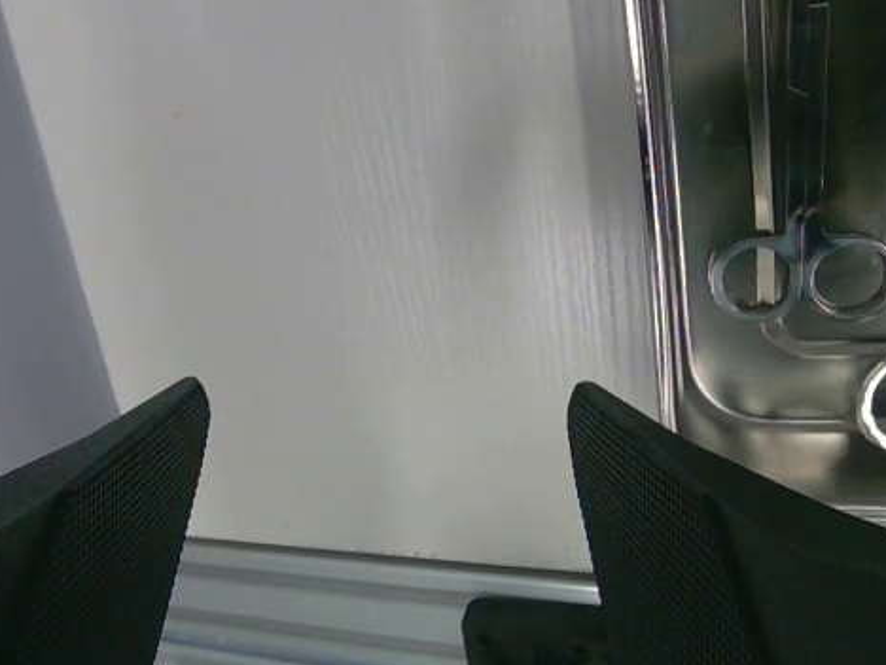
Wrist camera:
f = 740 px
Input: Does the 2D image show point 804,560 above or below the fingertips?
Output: Point 804,560 appears below the fingertips in the 2D image.
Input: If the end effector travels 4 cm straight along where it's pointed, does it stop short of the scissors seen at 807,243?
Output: Yep
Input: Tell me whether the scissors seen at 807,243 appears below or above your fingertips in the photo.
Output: In the photo, the scissors seen at 807,243 is above the fingertips.
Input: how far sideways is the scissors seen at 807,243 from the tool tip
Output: 12.9 cm right or so.
